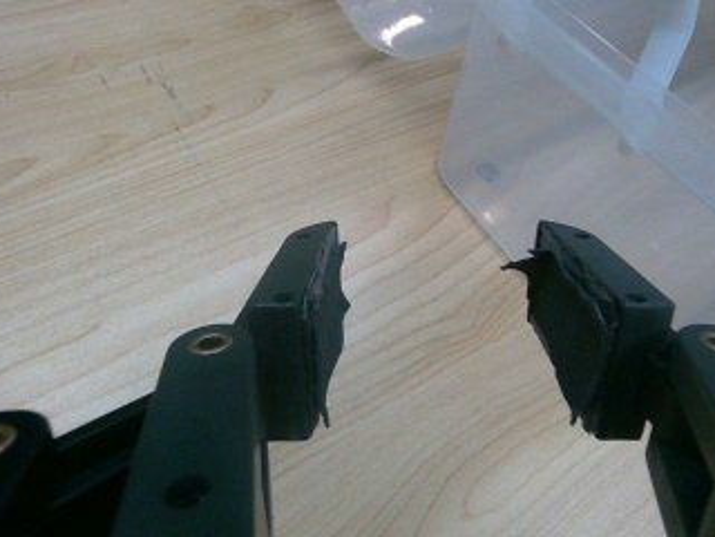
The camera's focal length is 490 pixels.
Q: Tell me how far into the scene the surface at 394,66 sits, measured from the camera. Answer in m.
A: 0.293 meters
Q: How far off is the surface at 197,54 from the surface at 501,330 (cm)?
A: 22.5 centimeters
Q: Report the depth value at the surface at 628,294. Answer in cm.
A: 7.7 centimeters
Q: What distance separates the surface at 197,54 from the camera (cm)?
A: 28.2 centimeters
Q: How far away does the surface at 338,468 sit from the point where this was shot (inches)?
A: 6.7 inches
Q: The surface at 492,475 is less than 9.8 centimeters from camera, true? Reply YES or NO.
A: NO
